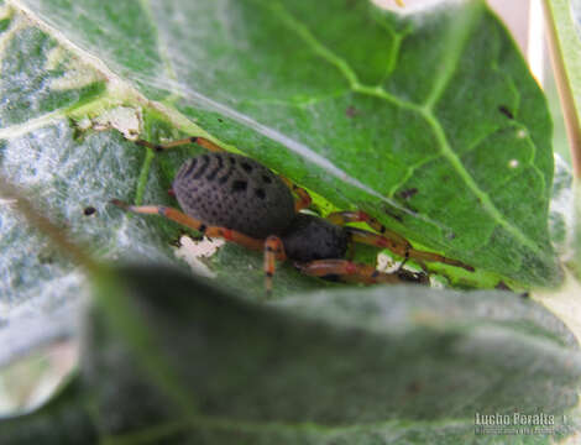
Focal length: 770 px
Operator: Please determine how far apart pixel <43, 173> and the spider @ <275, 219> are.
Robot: About 14 millimetres.
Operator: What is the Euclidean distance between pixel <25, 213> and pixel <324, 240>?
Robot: About 19 millimetres.
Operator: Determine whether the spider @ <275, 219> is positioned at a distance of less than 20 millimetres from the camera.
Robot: No.
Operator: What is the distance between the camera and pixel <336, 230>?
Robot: About 50 millimetres.
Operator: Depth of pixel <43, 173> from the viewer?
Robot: About 43 millimetres.
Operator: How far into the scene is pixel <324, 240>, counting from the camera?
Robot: About 50 millimetres.
